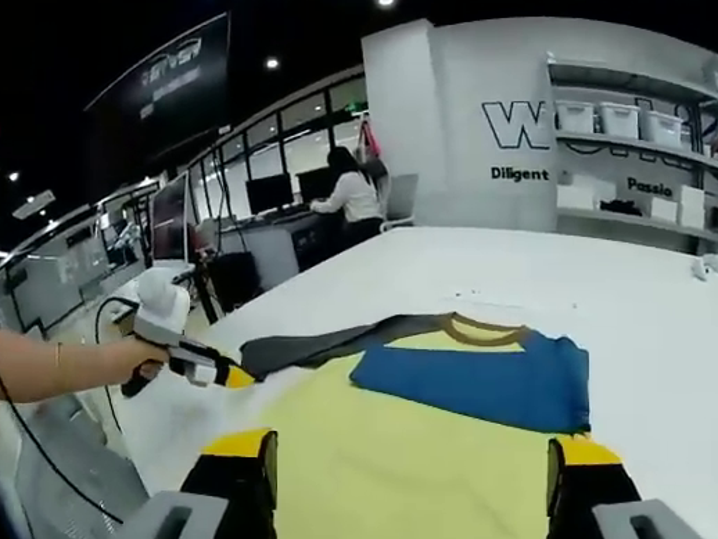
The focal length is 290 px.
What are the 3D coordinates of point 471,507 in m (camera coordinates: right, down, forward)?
(0.085, 0.193, 0.165)

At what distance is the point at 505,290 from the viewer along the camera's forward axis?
529mm

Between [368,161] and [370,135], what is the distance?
0.265 m

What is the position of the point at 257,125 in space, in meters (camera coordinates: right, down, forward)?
(-1.800, -2.465, 4.347)

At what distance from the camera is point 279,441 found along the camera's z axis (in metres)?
0.280

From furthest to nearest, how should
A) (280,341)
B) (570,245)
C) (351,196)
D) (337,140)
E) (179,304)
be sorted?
1. (337,140)
2. (351,196)
3. (570,245)
4. (280,341)
5. (179,304)

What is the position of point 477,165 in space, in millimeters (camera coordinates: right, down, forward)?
(1049, -992, 2425)

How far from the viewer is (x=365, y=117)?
104.77 inches

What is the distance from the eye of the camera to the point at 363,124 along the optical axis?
2518 millimetres

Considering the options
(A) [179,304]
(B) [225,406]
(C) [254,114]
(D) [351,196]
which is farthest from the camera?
(C) [254,114]

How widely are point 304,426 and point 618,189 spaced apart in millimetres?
2800

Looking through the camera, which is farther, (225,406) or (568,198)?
(568,198)

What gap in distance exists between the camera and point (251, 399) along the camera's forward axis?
357 mm

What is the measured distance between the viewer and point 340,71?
3147 millimetres

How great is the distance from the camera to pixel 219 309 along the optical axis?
2.793 m

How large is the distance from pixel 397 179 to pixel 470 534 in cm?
249.6

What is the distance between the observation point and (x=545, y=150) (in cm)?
202.3

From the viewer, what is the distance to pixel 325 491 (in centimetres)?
21.2

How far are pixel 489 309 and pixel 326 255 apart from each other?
2130mm

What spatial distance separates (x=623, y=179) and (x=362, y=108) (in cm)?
302.3

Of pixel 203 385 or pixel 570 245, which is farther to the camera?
pixel 570 245

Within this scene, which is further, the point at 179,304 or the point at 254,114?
the point at 254,114

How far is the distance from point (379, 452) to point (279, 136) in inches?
186.90
